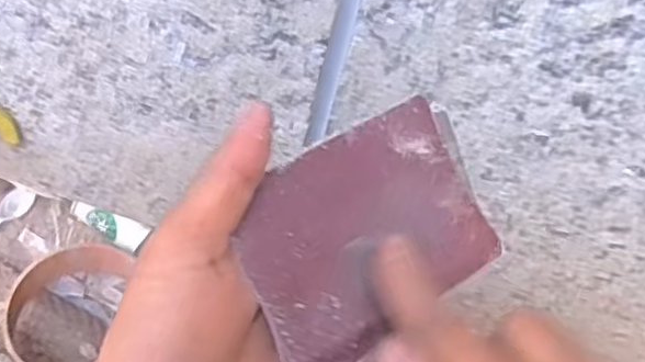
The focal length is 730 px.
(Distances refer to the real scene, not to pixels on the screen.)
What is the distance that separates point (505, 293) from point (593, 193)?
192mm

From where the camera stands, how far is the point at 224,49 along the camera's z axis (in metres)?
0.481

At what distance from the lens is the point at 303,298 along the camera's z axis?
0.880 feet

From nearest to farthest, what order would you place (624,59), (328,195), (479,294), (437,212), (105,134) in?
(328,195)
(437,212)
(624,59)
(105,134)
(479,294)

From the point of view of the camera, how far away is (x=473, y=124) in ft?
1.594

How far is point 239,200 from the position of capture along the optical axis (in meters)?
0.255

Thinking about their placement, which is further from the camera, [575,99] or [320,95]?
[320,95]

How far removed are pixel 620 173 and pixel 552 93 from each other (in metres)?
0.086

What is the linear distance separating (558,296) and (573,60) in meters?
0.297

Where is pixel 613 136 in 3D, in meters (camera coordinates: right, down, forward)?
(0.172, -0.027, 0.462)

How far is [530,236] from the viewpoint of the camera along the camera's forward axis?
583 mm

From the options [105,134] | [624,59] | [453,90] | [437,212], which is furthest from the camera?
[105,134]

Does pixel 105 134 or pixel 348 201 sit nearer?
pixel 348 201

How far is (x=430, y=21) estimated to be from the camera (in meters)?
0.416

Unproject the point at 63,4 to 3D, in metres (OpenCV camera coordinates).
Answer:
(-0.179, -0.122, 0.485)

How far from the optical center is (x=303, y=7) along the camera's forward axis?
43.1cm

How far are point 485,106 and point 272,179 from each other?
231 millimetres

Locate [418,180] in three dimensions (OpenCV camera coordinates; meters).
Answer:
(0.040, 0.000, 0.318)

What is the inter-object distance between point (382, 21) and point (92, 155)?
1.145 feet

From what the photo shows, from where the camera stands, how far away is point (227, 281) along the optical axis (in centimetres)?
24.5

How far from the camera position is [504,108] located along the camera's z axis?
46.5 centimetres

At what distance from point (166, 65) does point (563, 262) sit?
34.3 centimetres
